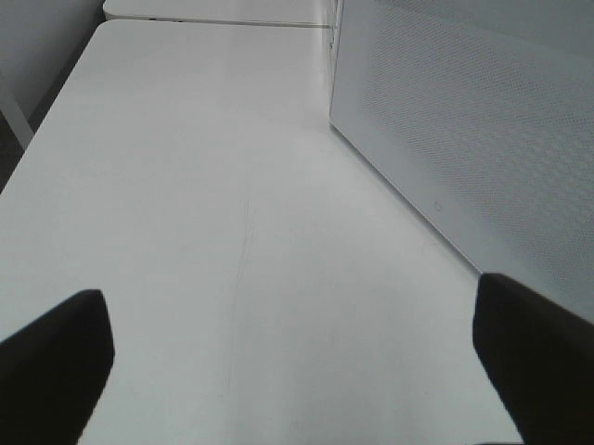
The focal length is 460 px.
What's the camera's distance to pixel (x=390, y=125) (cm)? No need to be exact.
44 centimeters from the camera.
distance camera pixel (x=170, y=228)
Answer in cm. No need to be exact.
Pixel (x=170, y=228) sits about 45 centimeters away.
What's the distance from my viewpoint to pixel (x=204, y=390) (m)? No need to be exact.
Looks like 0.35 meters.
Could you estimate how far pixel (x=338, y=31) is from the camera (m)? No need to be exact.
Looks like 0.47 meters.
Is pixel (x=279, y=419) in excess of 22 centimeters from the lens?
Yes.
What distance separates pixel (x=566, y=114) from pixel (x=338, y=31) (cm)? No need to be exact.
I get 25 centimeters.
